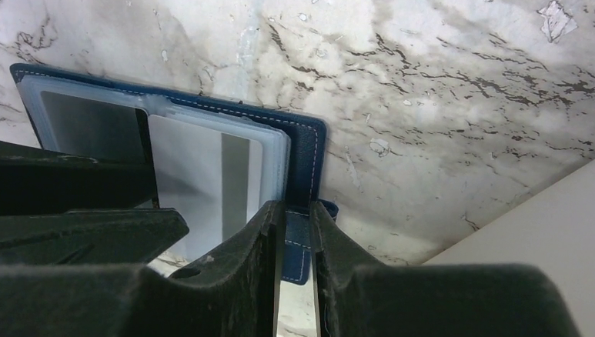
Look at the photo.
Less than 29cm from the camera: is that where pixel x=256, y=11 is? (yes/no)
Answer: yes
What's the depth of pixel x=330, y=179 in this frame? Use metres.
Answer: 0.152m
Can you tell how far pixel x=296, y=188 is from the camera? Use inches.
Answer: 6.2in
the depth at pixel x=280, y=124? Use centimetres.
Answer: 14.2cm
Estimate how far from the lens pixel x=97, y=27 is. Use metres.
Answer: 0.147m
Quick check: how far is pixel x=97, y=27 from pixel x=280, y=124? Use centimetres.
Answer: 9.2cm
